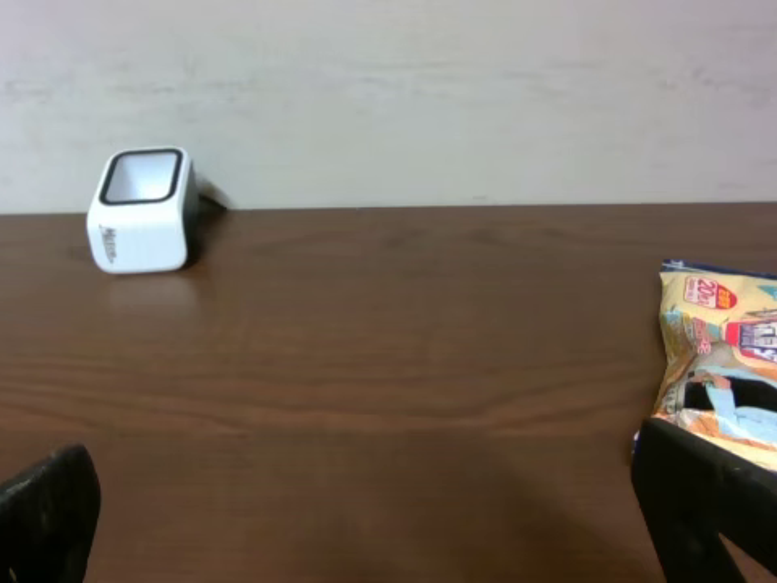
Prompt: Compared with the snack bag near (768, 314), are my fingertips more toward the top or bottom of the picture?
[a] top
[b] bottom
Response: [b]

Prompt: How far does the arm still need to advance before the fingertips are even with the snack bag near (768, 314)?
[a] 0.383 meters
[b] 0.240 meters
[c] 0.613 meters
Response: [b]

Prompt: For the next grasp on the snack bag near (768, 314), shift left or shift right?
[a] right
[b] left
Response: [a]

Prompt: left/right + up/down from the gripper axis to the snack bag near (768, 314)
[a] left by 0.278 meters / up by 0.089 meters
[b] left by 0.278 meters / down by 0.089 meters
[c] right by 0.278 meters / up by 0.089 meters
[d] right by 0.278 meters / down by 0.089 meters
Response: [d]

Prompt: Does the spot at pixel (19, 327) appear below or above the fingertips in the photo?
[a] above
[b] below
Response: [a]

